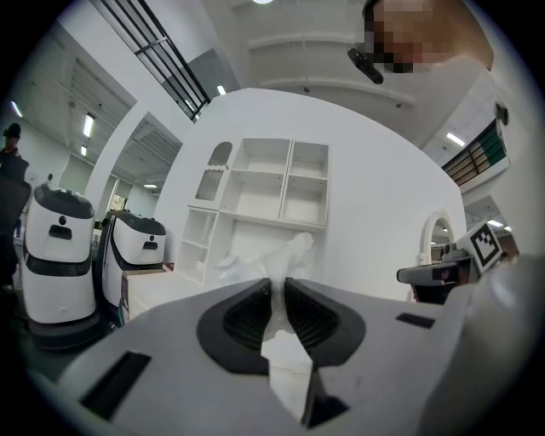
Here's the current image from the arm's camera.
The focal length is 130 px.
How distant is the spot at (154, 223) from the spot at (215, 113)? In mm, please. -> Around 1907 millimetres
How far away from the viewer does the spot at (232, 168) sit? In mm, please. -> Around 883 millimetres
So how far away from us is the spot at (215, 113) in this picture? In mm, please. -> Around 1665 millimetres
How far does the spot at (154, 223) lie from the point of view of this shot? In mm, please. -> Around 959 millimetres
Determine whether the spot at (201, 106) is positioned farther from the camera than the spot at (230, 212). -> Yes
